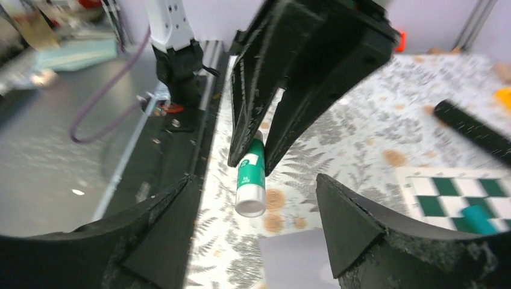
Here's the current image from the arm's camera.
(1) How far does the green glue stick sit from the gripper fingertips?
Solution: about 1.7 centimeters
